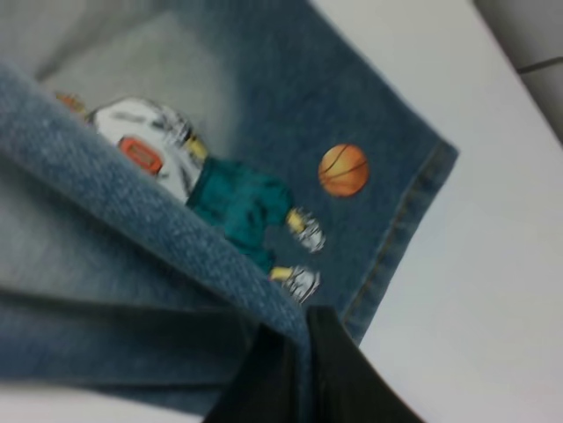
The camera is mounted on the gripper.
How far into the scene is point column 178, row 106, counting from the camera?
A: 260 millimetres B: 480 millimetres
A
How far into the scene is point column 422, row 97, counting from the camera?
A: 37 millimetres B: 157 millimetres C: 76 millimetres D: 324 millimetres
D
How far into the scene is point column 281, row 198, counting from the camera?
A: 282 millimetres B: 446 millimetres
A
